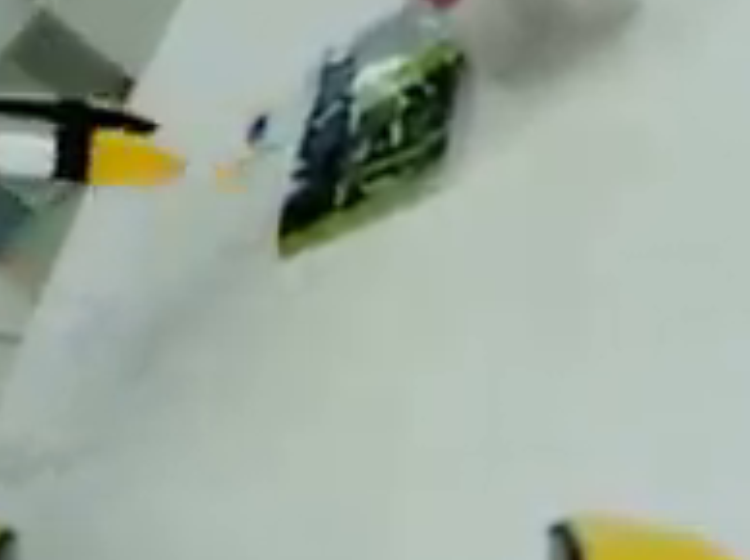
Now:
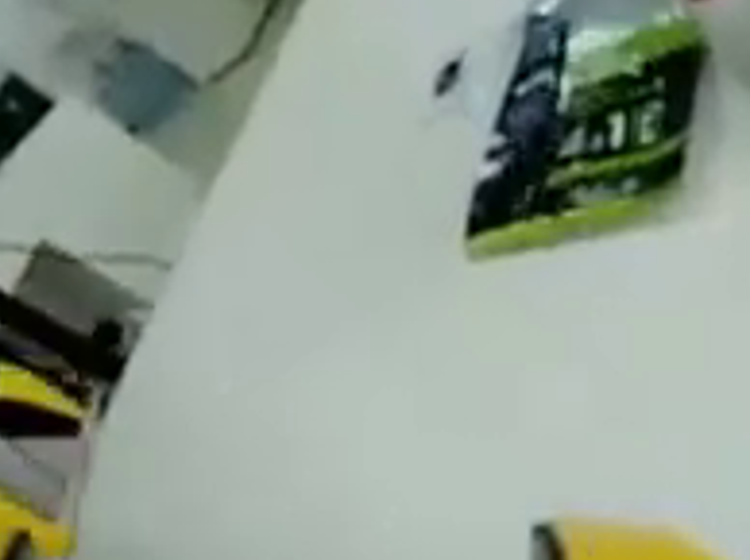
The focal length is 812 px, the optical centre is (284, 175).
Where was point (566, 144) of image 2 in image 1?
[355, 154]
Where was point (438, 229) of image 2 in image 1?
[256, 240]
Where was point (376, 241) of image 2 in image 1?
[202, 268]
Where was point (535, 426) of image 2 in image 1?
[343, 369]
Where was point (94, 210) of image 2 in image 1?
out of view
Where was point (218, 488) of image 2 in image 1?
[78, 501]
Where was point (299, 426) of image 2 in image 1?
[146, 429]
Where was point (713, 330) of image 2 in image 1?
[479, 258]
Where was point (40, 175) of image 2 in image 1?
out of view
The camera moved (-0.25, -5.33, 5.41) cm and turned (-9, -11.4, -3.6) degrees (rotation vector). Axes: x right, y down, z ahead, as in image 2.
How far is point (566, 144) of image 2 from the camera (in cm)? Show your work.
Same point in image 1: (355, 154)
Lens distortion: too large to triangulate
Estimated depth: about 32.3 cm
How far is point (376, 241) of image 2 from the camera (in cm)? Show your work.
Same point in image 1: (202, 268)
Lens distortion: small
Corrected for the turn = (202, 268) rotated by (9, 11.4, 3.6) degrees = (363, 139)
Parallax in y = 139 - 241 = -102 px
Pixels from centre = 139 - 175 = -36 px
Depth = (focal length * move down - pixels from centre * move ahead) / parallax = (812 * (-5.33) - (-36) * 5.41) / (-102) = (-4327.96 - (-194.76)) / (-102) = -4133.2 / (-102) = 40.5 cm
